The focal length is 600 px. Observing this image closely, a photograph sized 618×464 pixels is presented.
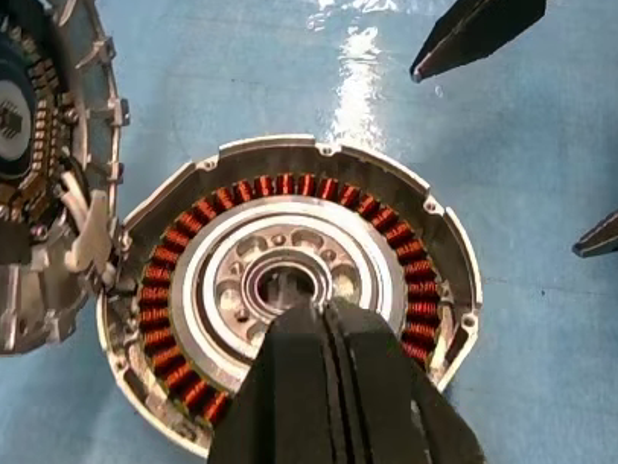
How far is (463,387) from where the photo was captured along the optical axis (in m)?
0.173

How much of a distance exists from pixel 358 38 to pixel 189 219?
126mm

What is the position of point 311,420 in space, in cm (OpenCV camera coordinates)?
(0.0, 2.2, 6.9)

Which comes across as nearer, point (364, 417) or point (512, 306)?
point (364, 417)

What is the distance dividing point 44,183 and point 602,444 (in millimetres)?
158

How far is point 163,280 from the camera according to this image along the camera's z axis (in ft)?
0.526

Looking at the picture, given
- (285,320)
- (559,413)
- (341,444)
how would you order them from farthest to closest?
(559,413), (285,320), (341,444)

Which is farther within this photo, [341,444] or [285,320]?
[285,320]

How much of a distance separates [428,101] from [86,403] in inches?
6.39

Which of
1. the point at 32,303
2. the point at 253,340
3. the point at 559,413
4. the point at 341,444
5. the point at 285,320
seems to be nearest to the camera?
the point at 341,444

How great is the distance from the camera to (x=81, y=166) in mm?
146

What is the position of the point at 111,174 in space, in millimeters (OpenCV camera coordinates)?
(-53, -16, 159)

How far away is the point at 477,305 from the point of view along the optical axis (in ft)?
0.483

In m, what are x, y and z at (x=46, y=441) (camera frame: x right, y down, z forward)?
(-0.073, 0.058, 0.160)

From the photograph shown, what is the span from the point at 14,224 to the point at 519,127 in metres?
0.178

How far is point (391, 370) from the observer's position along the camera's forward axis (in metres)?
0.079

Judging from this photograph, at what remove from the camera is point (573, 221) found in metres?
0.204

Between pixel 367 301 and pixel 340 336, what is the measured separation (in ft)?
0.223

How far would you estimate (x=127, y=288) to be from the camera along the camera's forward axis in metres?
0.157

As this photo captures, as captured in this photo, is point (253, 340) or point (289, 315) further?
point (253, 340)

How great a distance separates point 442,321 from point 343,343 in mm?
75

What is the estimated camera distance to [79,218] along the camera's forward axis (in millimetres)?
141

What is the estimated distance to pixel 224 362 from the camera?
0.477 feet
